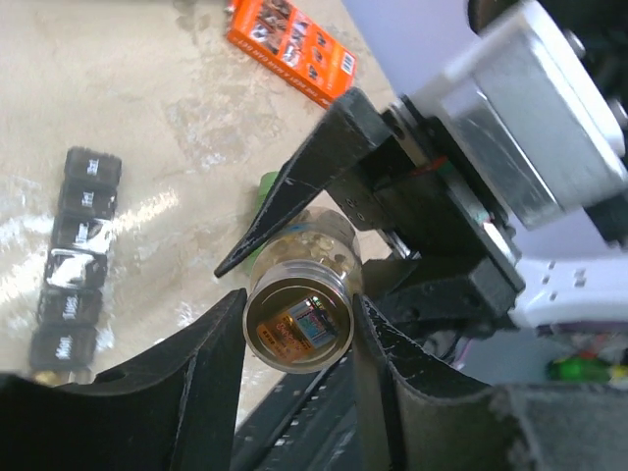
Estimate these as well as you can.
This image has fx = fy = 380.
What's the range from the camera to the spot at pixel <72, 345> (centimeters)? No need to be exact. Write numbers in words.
Twenty-seven centimetres
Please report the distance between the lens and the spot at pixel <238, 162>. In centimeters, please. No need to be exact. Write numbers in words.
Forty-two centimetres
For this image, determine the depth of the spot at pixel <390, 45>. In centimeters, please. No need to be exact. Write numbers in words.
Sixty-five centimetres
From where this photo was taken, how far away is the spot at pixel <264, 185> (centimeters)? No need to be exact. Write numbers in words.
Forty centimetres
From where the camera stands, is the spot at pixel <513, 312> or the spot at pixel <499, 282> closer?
The spot at pixel <499, 282>
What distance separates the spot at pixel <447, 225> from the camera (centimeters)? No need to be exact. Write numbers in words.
Fifteen centimetres
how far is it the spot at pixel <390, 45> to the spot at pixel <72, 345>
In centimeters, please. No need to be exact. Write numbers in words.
Sixty-three centimetres
